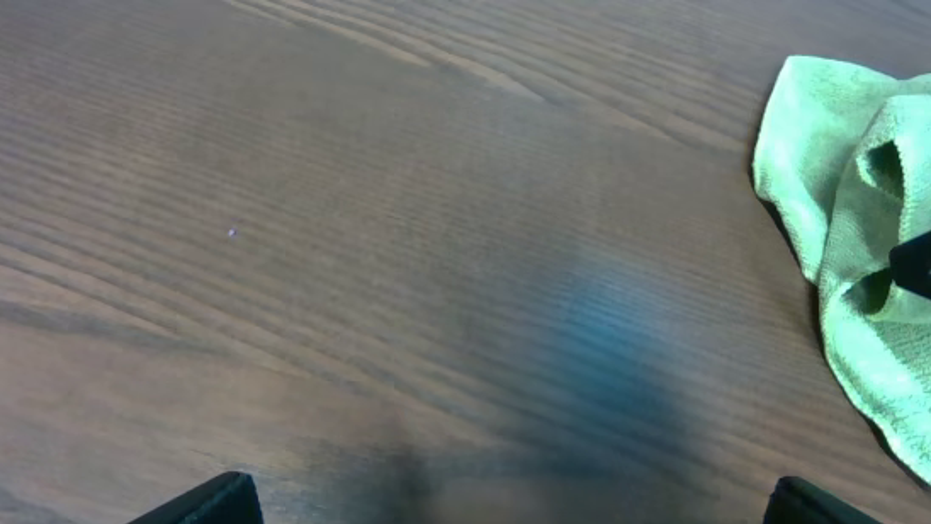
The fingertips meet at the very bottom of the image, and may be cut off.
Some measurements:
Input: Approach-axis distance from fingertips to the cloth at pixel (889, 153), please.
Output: approx. 17.3 cm
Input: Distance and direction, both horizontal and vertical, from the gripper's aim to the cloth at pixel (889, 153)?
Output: right by 16.7 cm / up by 2.7 cm
